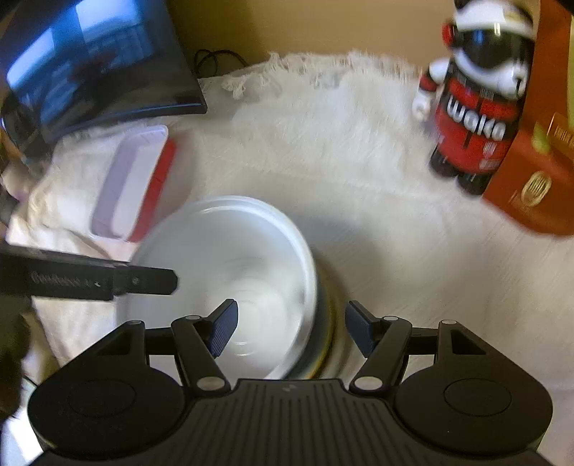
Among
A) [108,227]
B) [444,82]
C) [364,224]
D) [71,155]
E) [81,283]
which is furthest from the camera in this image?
[71,155]

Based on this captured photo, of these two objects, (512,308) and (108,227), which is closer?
(512,308)

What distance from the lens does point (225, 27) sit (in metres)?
0.324

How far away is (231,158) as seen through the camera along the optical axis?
0.362m

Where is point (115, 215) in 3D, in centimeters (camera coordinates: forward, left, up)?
(35.8, 27.7, 3.8)

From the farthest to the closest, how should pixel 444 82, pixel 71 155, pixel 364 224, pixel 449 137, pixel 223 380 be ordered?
1. pixel 71 155
2. pixel 364 224
3. pixel 449 137
4. pixel 444 82
5. pixel 223 380

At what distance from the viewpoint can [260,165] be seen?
1.179ft

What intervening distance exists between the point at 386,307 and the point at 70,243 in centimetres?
53.6

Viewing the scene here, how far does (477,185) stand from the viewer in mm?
269

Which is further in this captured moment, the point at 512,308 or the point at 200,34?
the point at 200,34

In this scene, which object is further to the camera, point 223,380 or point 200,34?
point 200,34

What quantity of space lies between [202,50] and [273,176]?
29.4 cm

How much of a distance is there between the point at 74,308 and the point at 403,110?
0.587 m

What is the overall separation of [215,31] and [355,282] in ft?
1.459

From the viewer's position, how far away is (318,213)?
320 mm

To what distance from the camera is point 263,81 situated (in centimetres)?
33.8

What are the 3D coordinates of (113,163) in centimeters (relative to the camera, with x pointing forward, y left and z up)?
(35.9, 29.2, 12.4)

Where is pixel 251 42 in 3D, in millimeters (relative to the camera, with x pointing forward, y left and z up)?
(341, 62, 316)

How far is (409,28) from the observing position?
9.00 inches

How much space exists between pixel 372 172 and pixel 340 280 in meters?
0.146

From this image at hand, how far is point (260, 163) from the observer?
359mm

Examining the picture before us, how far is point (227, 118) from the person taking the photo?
368 millimetres

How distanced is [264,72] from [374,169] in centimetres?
21.2
